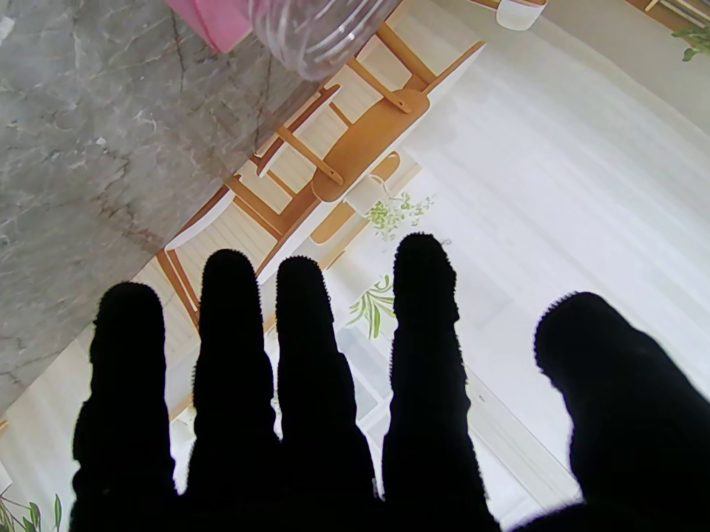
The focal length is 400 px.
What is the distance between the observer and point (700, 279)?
0.416 m

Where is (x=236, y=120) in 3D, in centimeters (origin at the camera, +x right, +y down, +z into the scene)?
(-12.3, -15.1, 41.6)

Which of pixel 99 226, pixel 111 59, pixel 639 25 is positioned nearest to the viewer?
pixel 111 59

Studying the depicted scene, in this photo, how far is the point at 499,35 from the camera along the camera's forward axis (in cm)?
49.0

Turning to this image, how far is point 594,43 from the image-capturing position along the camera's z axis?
0.463 m

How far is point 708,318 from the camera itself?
411 mm

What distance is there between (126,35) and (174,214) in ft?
0.913

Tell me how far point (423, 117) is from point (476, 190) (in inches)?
4.40

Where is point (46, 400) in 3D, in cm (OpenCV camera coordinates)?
(-42.7, 18.6, 53.8)

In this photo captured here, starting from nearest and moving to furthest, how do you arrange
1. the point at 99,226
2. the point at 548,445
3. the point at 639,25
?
the point at 99,226 < the point at 548,445 < the point at 639,25

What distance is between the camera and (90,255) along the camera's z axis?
0.392 m

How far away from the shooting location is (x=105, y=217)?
0.360 metres

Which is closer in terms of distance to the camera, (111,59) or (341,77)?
(111,59)

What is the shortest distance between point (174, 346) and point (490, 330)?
39.8cm

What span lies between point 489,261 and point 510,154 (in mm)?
125

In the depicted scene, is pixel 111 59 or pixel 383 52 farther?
pixel 383 52

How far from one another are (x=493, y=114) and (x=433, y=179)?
10.2 cm

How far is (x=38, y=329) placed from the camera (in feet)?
1.411

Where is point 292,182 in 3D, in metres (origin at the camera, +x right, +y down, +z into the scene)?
(-0.081, -0.109, 0.523)

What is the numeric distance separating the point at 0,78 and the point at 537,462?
0.527 m

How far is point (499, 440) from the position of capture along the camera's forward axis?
1.435 ft

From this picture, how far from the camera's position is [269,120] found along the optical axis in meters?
0.486

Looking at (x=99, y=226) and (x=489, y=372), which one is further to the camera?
(x=489, y=372)
